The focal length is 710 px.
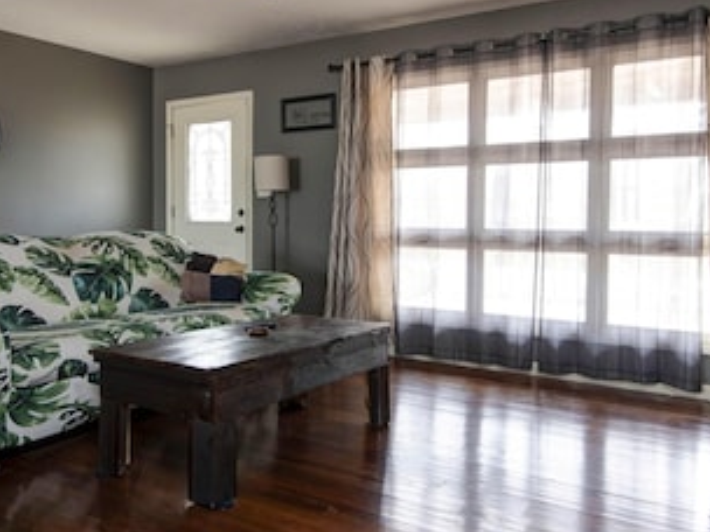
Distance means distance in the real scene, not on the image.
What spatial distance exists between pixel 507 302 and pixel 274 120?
232 cm

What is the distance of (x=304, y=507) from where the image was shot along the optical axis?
2508 millimetres

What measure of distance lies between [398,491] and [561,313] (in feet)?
6.93

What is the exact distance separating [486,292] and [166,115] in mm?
3246

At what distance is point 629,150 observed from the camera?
13.6 ft

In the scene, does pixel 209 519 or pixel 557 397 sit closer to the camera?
pixel 209 519

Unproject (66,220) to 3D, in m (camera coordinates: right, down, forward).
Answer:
(-2.28, -0.36, 5.48)

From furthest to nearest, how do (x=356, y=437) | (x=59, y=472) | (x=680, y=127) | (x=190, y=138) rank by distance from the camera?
(x=190, y=138) → (x=680, y=127) → (x=356, y=437) → (x=59, y=472)

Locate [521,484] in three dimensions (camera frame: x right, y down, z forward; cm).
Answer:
(63, 83, 277)

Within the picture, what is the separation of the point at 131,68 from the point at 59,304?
3018 millimetres

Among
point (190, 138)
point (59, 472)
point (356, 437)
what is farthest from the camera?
point (190, 138)

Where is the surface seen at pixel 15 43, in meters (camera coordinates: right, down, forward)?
(-2.48, -1.62, 4.99)

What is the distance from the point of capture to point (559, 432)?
11.2ft

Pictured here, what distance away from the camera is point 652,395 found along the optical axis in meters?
4.15

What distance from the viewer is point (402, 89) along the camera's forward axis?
4884 mm

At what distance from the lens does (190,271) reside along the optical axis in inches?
173

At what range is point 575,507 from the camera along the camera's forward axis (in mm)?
2567

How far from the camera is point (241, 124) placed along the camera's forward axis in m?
5.70

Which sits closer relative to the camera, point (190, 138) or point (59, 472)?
point (59, 472)

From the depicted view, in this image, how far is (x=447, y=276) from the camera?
480 centimetres

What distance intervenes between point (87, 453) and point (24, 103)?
125 inches

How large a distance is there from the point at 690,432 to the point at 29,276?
3343 mm
